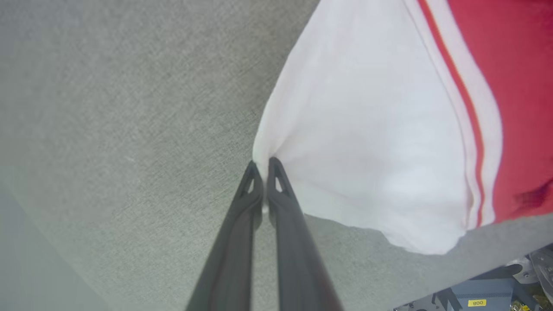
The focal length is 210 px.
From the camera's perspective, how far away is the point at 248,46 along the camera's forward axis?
4.57 inches

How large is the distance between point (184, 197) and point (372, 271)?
0.483 ft

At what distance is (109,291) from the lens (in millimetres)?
213

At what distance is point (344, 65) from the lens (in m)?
0.111

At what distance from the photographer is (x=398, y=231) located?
133mm

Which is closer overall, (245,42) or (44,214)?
(245,42)

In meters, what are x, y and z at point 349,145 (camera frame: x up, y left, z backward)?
(0.002, -0.043, -0.122)

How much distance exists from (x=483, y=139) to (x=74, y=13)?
26.2 cm

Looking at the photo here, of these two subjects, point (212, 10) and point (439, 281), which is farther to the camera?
point (439, 281)

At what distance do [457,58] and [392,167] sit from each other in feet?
0.209

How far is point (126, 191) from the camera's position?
0.530 feet

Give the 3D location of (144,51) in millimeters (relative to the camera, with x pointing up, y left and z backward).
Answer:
(60, 81, -128)

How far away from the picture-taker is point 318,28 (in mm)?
105

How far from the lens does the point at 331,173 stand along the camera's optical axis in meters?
0.128

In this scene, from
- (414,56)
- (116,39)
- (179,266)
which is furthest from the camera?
(179,266)

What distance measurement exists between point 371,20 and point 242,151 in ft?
0.327

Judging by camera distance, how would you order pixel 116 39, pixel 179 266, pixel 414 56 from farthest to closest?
1. pixel 179 266
2. pixel 116 39
3. pixel 414 56

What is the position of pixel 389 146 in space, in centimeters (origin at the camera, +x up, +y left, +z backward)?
(0.2, -6.4, -11.8)

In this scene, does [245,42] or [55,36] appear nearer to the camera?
[245,42]

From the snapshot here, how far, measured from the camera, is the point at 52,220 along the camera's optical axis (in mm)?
200

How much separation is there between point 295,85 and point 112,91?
0.124 metres

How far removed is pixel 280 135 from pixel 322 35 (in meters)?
0.056

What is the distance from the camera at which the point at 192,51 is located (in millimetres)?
122
